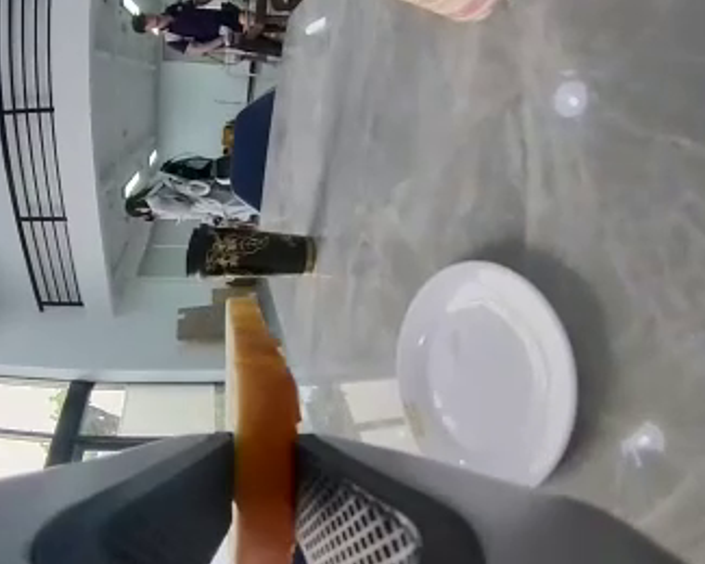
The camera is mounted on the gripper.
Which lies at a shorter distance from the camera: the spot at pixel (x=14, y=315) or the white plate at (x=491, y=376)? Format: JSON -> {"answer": "white plate at (x=491, y=376)"}
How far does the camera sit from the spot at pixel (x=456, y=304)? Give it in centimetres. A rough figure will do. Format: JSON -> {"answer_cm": 25}
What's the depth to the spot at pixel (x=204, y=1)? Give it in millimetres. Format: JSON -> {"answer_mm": 1879}
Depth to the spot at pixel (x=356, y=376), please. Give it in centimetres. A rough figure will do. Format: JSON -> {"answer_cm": 40}
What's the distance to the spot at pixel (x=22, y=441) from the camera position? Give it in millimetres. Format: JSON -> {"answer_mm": 2324}
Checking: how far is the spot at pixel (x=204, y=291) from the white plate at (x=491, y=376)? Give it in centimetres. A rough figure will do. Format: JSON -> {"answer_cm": 538}
